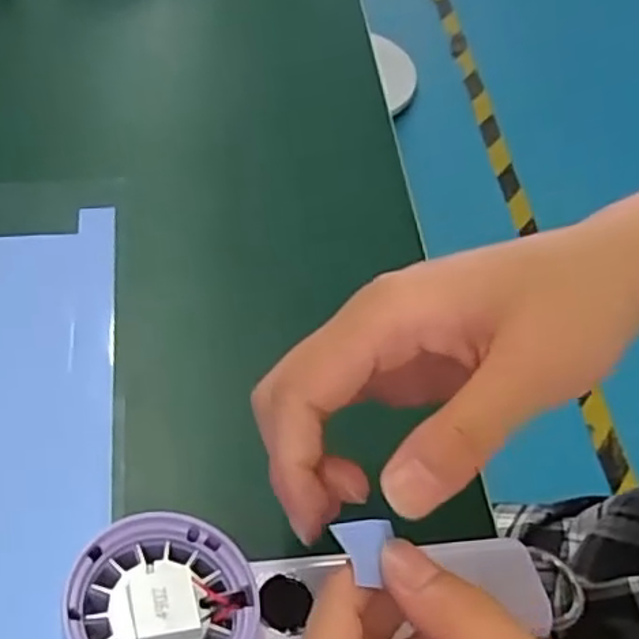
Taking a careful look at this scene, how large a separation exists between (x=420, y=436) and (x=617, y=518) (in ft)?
0.91

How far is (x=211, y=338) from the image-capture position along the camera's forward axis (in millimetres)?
574

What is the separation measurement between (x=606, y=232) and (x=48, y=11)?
0.47 meters

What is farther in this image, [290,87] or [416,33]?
[416,33]

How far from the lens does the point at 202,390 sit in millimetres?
572

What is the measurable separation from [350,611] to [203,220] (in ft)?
1.38

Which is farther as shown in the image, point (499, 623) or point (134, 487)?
point (134, 487)

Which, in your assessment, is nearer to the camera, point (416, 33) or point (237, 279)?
point (237, 279)

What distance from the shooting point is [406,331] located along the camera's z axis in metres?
0.23

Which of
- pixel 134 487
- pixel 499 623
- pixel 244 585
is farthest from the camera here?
pixel 134 487

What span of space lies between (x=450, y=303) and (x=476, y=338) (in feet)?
0.04

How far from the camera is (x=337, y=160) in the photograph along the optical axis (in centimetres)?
57.7

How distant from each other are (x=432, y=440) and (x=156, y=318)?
0.39 m

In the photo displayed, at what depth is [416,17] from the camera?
77.32 inches

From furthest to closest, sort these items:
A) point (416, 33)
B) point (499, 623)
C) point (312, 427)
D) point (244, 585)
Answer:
point (416, 33) > point (244, 585) > point (312, 427) > point (499, 623)

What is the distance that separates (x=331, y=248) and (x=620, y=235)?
0.33 metres

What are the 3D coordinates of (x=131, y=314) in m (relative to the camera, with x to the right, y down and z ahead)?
(-0.139, -0.004, 0.566)

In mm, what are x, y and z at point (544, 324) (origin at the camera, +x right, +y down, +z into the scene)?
(62, 2, 227)

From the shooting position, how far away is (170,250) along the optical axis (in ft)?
1.89

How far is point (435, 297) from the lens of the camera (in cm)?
22.7

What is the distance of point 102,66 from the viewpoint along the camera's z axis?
58.3 cm

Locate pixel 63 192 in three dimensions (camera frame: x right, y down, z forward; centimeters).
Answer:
(-18.5, -9.1, 55.5)

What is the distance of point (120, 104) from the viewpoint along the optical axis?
579 mm
